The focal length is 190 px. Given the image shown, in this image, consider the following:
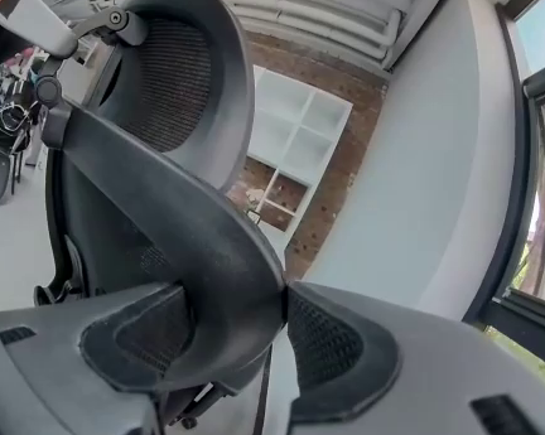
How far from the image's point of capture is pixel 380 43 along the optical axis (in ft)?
3.477

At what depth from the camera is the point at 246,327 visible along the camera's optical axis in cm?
9.5

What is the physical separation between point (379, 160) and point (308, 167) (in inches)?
20.06

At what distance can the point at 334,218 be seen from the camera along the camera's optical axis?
161.1cm

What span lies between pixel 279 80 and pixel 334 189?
983 millimetres

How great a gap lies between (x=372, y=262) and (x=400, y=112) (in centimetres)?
103.5

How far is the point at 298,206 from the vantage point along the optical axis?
62.81 inches

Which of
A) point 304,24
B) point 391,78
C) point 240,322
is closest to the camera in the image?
point 240,322

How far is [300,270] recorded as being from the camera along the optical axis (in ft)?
5.445

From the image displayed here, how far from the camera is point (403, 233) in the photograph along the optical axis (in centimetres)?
73.3

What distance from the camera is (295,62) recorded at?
1468 mm

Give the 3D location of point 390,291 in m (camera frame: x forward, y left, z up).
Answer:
(0.646, -0.423, -0.272)

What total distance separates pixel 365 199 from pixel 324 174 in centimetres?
44.8

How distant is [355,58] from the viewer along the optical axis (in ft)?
4.588

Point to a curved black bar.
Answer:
(162, 197)

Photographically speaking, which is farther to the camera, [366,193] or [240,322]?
[366,193]

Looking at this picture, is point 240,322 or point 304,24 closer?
point 240,322

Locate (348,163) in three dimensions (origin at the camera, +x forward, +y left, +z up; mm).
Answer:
(1562, -656, 441)
